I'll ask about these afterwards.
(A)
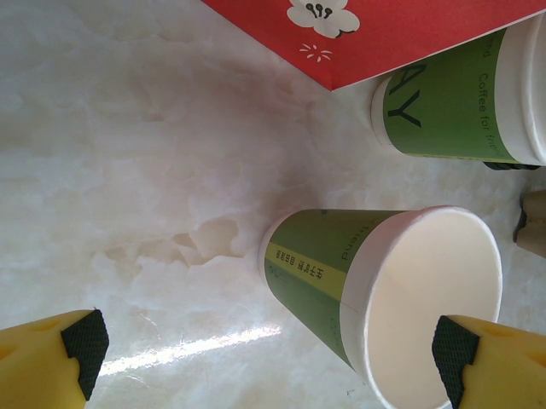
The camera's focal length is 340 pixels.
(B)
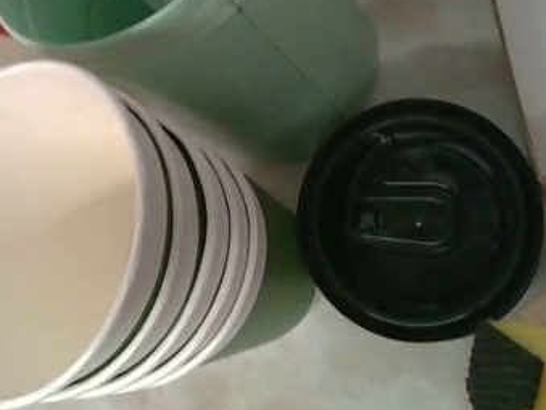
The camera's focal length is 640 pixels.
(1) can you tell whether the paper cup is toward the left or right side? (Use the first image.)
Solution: Right
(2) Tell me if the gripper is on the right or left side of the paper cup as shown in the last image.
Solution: Right
